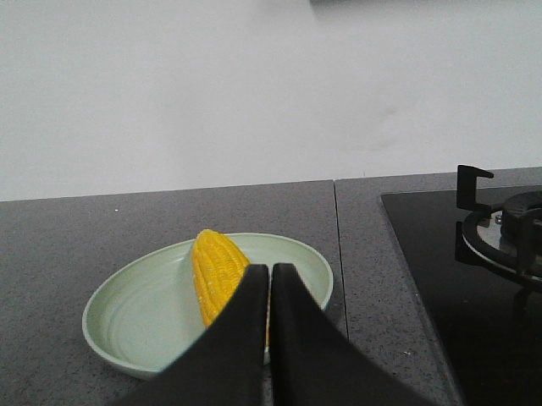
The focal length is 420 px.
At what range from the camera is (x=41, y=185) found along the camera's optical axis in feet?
2.341

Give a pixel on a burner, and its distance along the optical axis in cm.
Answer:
(508, 233), 40.6 cm

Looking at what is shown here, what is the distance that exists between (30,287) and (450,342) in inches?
15.28

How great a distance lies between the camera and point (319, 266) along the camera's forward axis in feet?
1.181

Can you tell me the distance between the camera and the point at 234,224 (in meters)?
0.528

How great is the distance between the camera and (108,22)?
606mm

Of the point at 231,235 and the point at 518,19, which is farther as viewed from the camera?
the point at 518,19

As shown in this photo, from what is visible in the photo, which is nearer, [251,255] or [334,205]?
[251,255]

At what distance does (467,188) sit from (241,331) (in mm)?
416

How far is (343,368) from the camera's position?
69 mm

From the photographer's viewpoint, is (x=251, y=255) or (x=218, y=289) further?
(x=251, y=255)

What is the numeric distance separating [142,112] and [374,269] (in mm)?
433

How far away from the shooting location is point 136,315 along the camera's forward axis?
34.8 cm

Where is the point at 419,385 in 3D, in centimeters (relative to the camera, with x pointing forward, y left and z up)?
(25.8, -9.0, -11.9)

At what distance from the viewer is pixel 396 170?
0.638 meters

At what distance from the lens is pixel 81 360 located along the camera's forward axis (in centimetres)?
31.0

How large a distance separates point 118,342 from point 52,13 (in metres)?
0.516

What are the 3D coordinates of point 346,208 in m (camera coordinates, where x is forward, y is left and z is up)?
(0.539, -0.097, -0.023)

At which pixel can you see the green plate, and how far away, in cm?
(136,314), 34.9 cm
